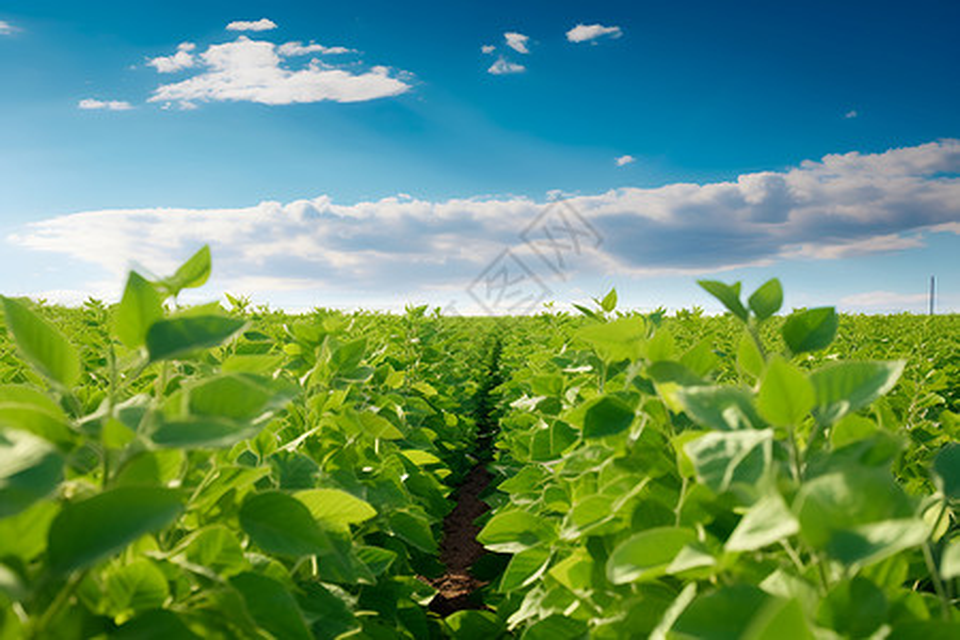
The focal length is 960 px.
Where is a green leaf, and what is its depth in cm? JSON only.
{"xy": [107, 525], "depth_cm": 68.2}
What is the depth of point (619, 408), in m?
0.874
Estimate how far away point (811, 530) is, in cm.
67.8
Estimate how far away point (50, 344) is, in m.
0.753
